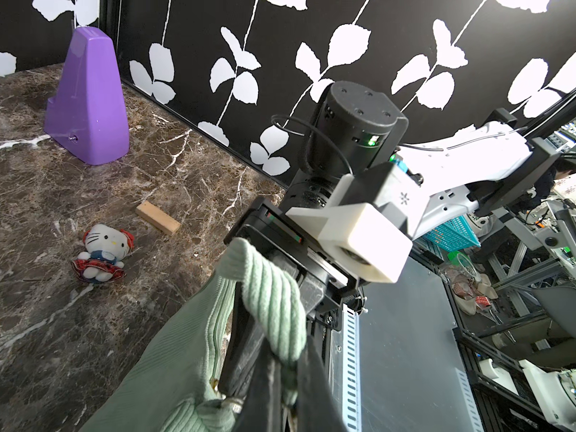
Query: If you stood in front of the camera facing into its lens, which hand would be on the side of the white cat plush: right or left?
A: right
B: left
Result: A
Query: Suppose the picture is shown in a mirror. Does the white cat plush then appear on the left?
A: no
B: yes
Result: A
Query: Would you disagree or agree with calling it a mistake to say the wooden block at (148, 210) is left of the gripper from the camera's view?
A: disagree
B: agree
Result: A
